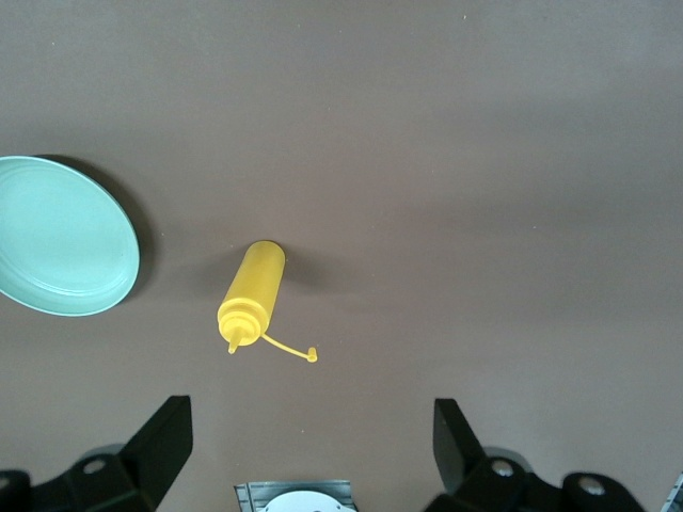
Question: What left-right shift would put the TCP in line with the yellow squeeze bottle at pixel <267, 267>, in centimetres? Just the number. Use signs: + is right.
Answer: -6

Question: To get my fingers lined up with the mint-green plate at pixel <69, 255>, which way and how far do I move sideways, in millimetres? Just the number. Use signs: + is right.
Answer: -289

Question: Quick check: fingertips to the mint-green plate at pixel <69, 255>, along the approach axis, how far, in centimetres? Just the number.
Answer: 30

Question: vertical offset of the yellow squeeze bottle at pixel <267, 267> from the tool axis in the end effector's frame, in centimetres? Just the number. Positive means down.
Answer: -2

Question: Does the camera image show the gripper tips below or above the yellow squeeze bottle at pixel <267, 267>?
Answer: below

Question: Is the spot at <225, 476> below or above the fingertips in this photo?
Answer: below

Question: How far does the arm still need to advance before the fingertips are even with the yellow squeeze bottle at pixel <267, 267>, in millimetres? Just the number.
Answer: 248

